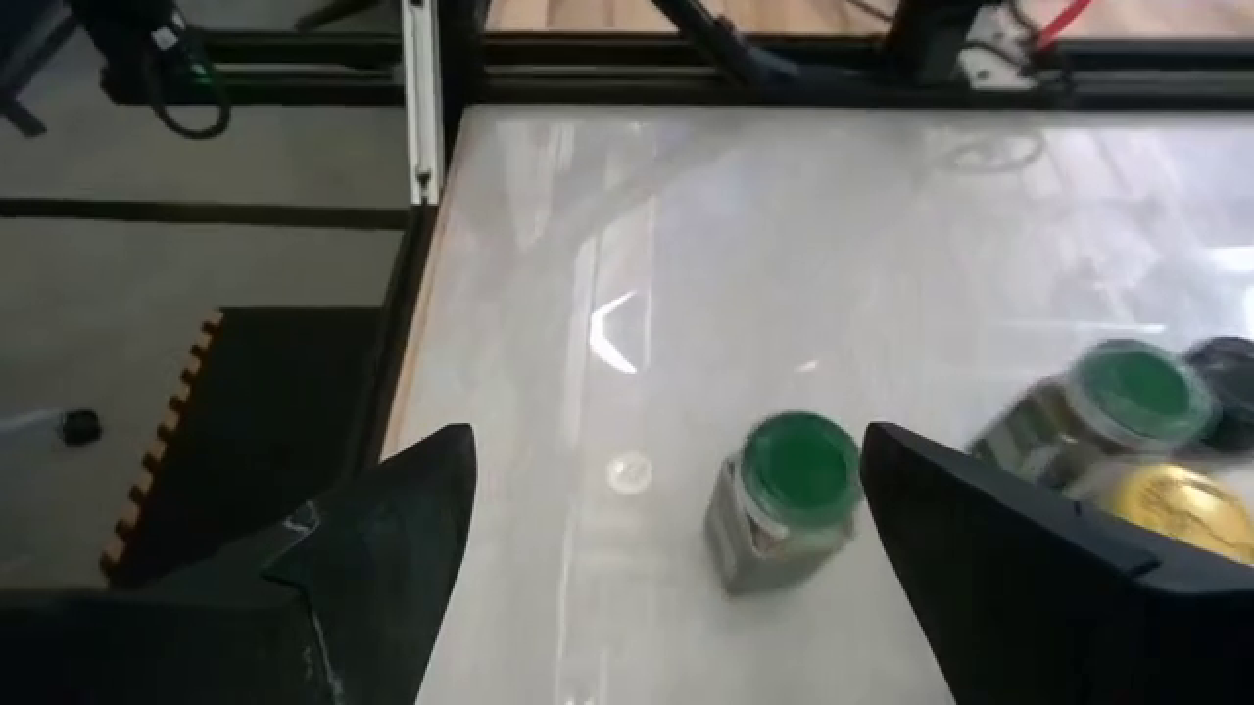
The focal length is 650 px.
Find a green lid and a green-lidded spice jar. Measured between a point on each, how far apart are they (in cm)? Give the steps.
Green lid: pixel (798, 459), depth ≈ 22.5 cm
Green-lidded spice jar: pixel (786, 498), depth ≈ 21.8 cm
Difference across the image ≈ 1.3 cm
Depth difference = 22.5 - 21.8 = 0.7 cm
Total distance = √(difference across the image² + depth difference²) = √(1.3² + 0.7²) = 1.5 cm
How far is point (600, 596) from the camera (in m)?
0.304
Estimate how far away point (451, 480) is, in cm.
9.1
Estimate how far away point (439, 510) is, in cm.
8.7
